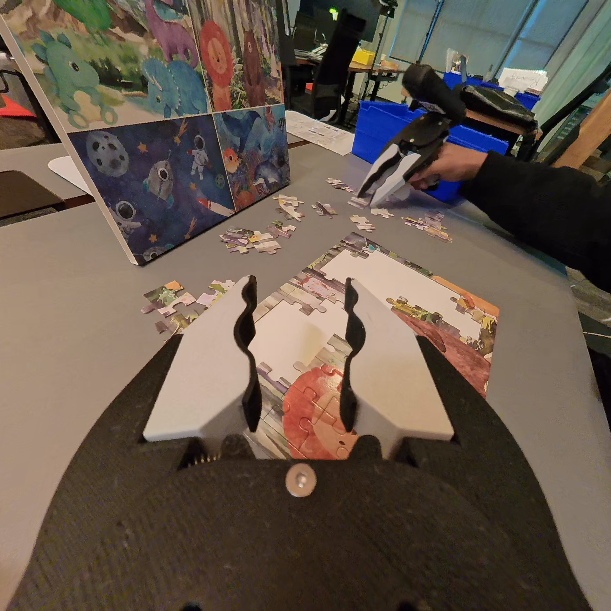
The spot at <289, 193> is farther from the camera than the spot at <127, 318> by 21.4 cm.
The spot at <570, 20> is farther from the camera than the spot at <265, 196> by 367.4 cm.
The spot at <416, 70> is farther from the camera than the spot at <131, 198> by 11.5 cm.
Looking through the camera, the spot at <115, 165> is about 21.3 cm away.
